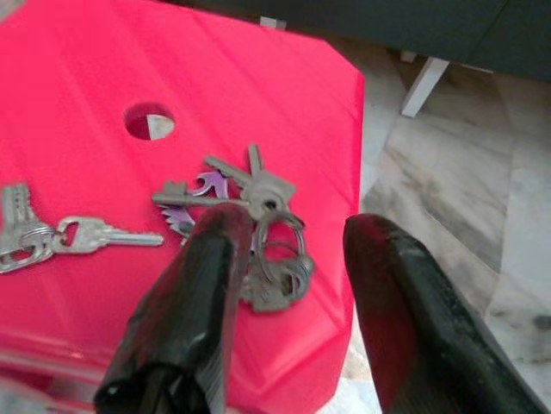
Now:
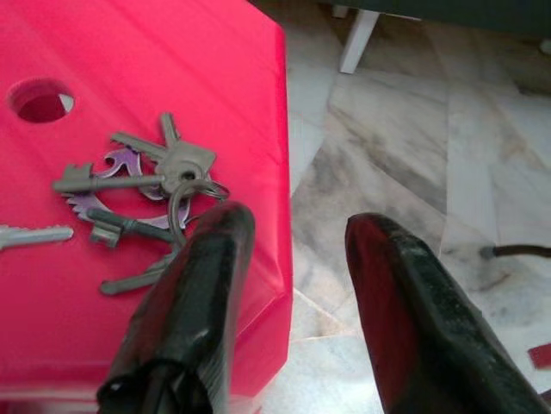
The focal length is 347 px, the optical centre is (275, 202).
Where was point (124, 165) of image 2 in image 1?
[213, 186]
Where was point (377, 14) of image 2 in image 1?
[447, 63]
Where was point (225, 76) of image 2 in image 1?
[307, 115]
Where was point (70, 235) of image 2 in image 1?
[160, 243]
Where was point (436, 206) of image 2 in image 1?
[488, 263]
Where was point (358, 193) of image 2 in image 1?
hidden
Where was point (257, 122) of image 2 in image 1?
[334, 162]
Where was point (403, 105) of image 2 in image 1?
[463, 154]
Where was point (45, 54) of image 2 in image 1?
[156, 81]
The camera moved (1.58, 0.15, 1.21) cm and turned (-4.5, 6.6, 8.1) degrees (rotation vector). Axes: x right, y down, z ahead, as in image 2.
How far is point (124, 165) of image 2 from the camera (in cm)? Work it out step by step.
Match in image 1: (213, 186)
Lens distortion: small
With the camera's turn undone = (213, 186) rotated by (4.5, -6.6, -8.1) degrees = (167, 170)
Disparity in x = 167 - 124 = 43 px
Pixels from centre = 167 - 275 = -108 px
Depth = (focal length · move right - pixels from centre · move ahead) / disparity = (347 · 1.58 - (-108) · 1.21) / 43 = (548.26 - (-130.68)) / 43 = 678.94 / 43 = 15.8 cm
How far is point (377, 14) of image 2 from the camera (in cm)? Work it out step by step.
Match in image 1: (447, 63)
Lens distortion: small
With the camera's turn undone = (447, 63) rotated by (4.5, -6.6, -8.1) degrees = (383, 17)
Disparity in x = 383 - 377 = 6 px, too small to triangulate
Depth by eye ≈ 75.7 cm
